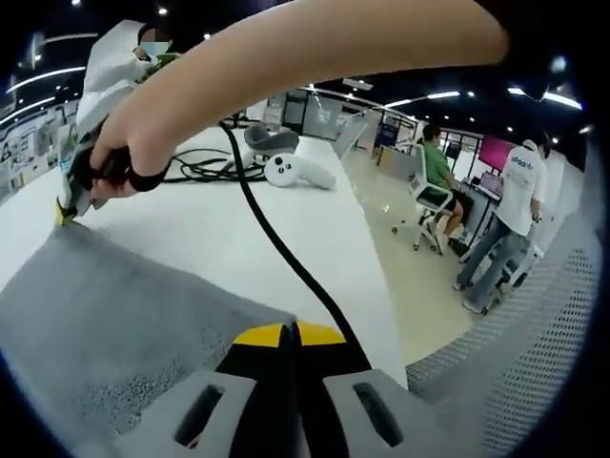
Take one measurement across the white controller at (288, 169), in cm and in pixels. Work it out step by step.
Real size ≈ 11.6 cm
Edges: (264, 169), (326, 171)
Size in the image = sqrt((326 - 264)^2 + (171 - 169)^2) = 62 px
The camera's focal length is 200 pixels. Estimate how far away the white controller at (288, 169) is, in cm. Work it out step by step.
Depth = focal length * real size / size in the image = 200 * 11.6 / 62 = 37.4 cm
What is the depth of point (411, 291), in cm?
130.3
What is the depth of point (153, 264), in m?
0.147
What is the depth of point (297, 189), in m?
0.361
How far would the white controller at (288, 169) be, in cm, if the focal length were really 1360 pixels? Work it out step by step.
Depth = focal length * real size / size in the image = 1360 * 11.6 / 62 = 254.5 cm
